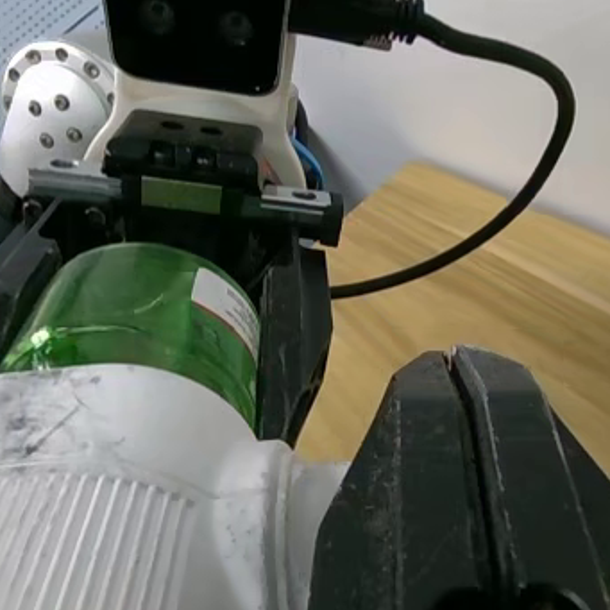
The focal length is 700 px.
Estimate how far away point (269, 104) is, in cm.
18.2
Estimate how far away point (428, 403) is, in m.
0.080
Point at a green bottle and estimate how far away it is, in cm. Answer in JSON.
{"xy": [147, 305], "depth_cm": 12.8}
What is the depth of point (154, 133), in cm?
17.2
